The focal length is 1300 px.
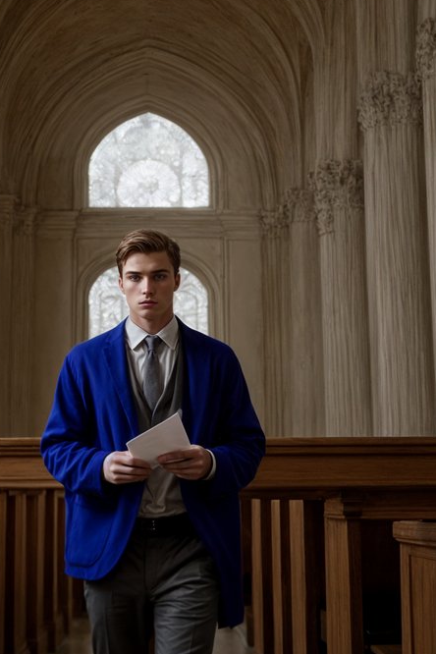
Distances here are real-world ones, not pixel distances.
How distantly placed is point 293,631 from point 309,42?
17157mm

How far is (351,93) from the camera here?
19913mm

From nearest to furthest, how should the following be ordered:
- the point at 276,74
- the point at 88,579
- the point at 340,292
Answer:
the point at 88,579 < the point at 340,292 < the point at 276,74

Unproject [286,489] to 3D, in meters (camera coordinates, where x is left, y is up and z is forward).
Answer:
(-0.29, -0.69, 5.59)

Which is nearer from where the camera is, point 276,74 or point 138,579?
point 138,579

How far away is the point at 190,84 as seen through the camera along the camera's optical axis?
2627 centimetres

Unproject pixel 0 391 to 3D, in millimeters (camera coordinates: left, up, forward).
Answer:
(4001, -1184, 23673)

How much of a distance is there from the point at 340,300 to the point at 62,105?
349 inches

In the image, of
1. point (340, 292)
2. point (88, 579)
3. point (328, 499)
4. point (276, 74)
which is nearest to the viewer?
point (88, 579)

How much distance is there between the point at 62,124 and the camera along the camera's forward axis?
2609cm

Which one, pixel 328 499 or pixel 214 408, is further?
pixel 328 499

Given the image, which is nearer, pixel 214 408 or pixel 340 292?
pixel 214 408

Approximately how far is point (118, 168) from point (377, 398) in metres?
11.9

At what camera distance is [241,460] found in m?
3.71

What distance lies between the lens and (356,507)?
15.2 ft

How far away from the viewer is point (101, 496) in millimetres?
3654

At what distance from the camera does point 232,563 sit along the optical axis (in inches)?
146

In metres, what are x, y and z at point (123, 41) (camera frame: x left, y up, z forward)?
(1.87, 5.65, 25.43)

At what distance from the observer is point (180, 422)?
3.44 metres

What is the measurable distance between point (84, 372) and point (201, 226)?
2217cm

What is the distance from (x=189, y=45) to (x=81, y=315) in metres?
5.74

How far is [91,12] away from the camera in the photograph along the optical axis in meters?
24.2

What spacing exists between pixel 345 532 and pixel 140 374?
1184 mm
